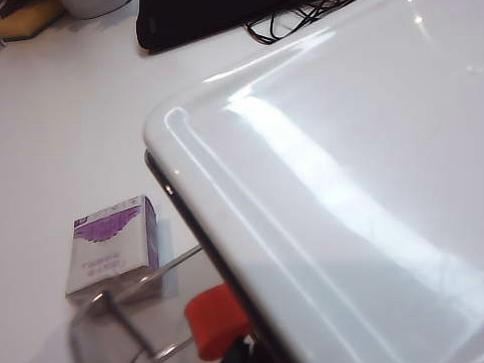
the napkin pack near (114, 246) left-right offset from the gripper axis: Left by 11.0 centimetres.
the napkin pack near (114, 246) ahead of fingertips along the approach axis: 16.3 centimetres.
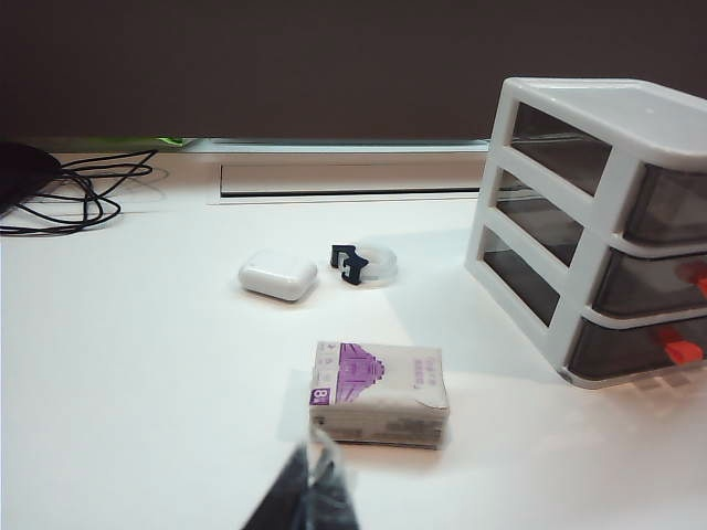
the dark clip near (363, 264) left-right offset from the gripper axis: Right by 0.7 centimetres.
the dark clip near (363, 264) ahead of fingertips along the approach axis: 29.1 centimetres.
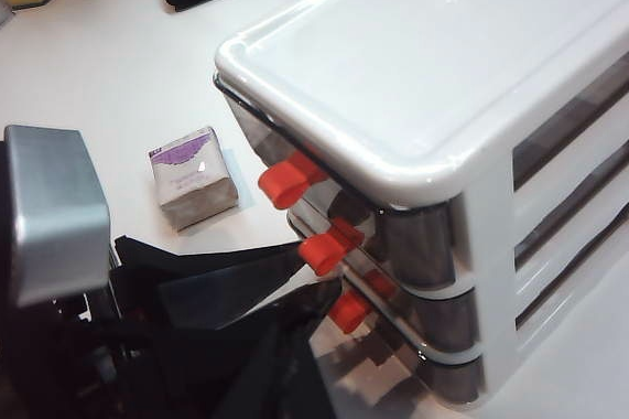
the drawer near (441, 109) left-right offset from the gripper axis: Right by 3.9 centimetres.
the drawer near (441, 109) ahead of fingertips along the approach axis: 7.6 centimetres.
